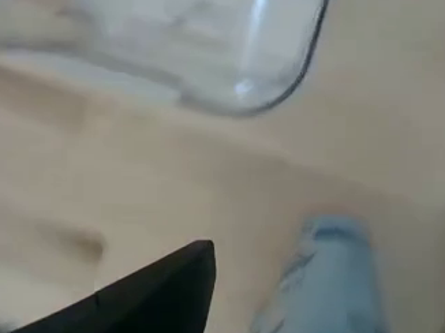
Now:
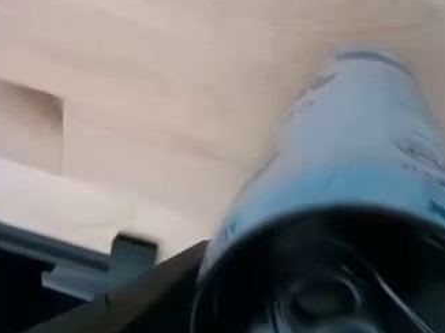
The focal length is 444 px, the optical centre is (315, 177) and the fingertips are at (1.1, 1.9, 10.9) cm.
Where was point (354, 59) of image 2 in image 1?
[327, 239]
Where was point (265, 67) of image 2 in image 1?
[263, 228]
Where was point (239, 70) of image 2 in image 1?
[245, 229]
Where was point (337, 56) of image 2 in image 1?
[315, 234]
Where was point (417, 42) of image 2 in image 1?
[371, 212]
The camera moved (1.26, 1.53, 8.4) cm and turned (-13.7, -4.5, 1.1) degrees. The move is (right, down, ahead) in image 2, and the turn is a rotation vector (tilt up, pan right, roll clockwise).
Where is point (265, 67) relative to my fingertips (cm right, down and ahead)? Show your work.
Match in image 1: (263, 228)
Lens distortion: small
Corrected for the turn = (263, 228) rotated by (13.7, 4.5, -1.1) degrees = (298, 122)
Parallax in y = 122 - 67 = 55 px
Pixels from centre = 122 - 177 = -55 px
Depth = (focal length · move down - pixels from centre · move ahead) / parallax = (444 · 1.53 - (-55) · 8.4) / 55 = (679.32 - (-462)) / 55 = 1141.32 / 55 = 20.8 cm
Right of the camera = (x - centre x) · depth / focal length = (265 - 315) · 20.8 / 444 = -2.3 cm
Down from the camera = (y - centre y) · depth / focal length = (67 - 177) · 20.8 / 444 = -5.2 cm
Offset = (right, down, depth) - fingertips = (-2.3, -5.2, 20.8) - (1.1, 1.9, 10.9) = (-3.4, -7.1, 9.9) cm
Between the fingers? no
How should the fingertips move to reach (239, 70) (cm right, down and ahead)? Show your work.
Match in image 1: (245, 229)
Lens distortion: small
Corrected for the turn = (245, 229) rotated by (13.7, 4.5, -1.1) degrees = (280, 123)
Parallax in y = 123 - 70 = 53 px
Pixels from centre = 123 - 177 = -54 px
Depth = (focal length · move down - pixels from centre · move ahead) / parallax = (444 · 1.53 - (-54) · 8.4) / 53 = (679.32 - (-453.6)) / 53 = 1132.92 / 53 = 21.4 cm
Right of the camera = (x - centre x) · depth / focal length = (239 - 315) · 21.4 / 444 = -3.7 cm
Down from the camera = (y - centre y) · depth / focal length = (70 - 177) · 21.4 / 444 = -5.2 cm
Offset = (right, down, depth) - fingertips = (-3.7, -5.2, 21.4) - (1.1, 1.9, 10.9) = (-4.8, -7.1, 10.5) cm
Between the fingers? no
